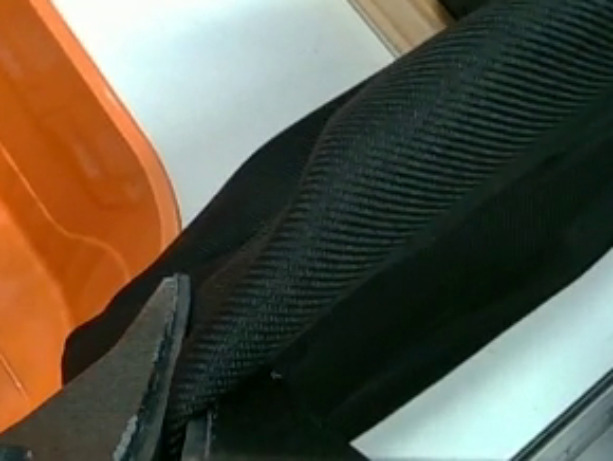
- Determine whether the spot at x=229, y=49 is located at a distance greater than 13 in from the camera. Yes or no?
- yes
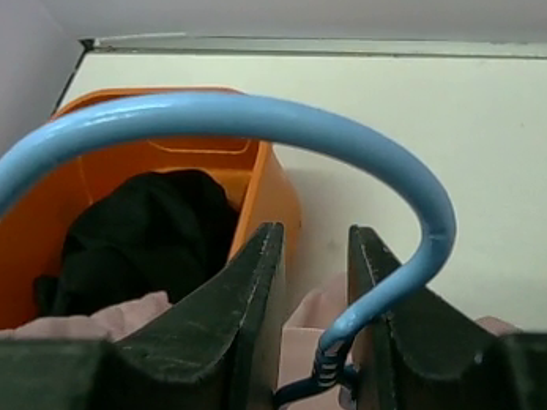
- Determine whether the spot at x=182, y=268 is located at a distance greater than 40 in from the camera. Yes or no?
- no
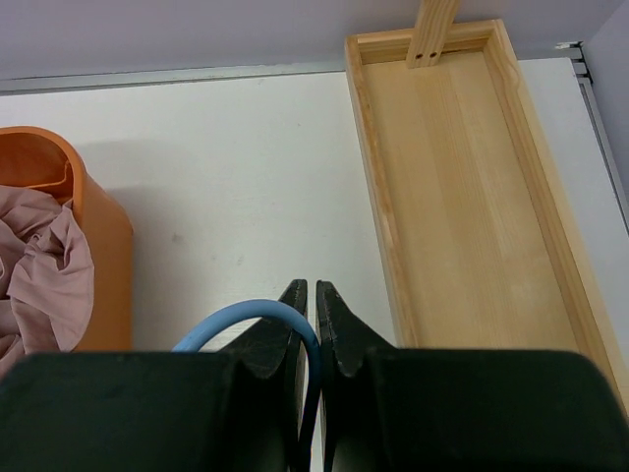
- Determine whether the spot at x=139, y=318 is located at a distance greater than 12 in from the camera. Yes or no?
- yes
